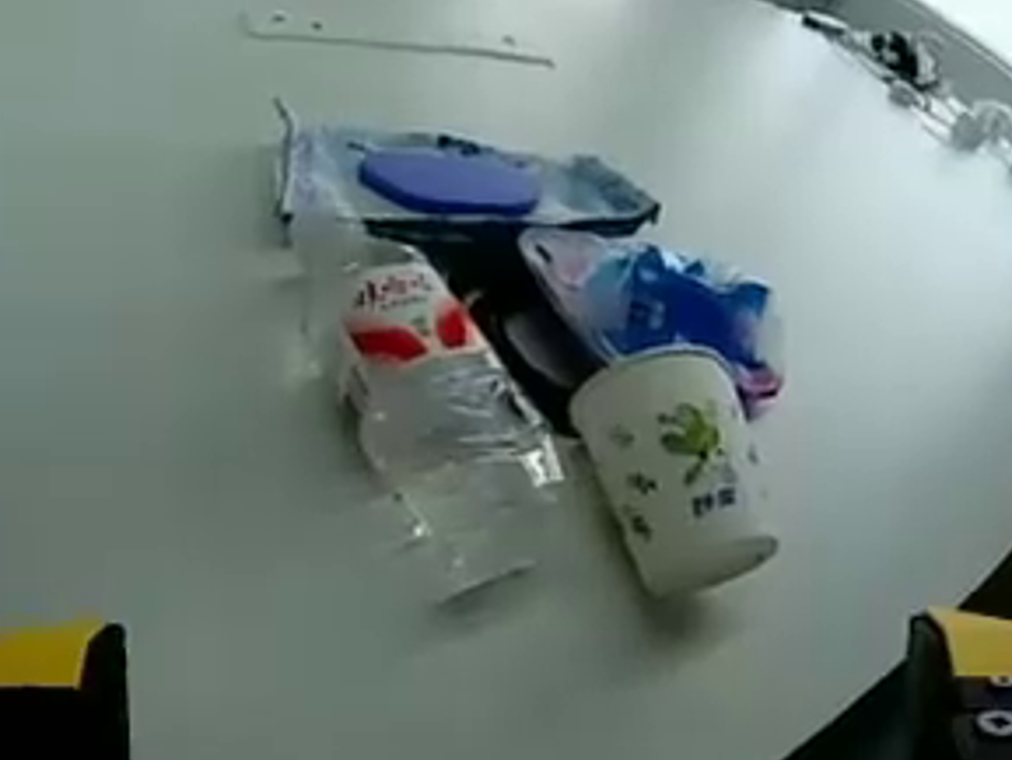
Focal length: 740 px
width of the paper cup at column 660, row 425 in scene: 60 mm
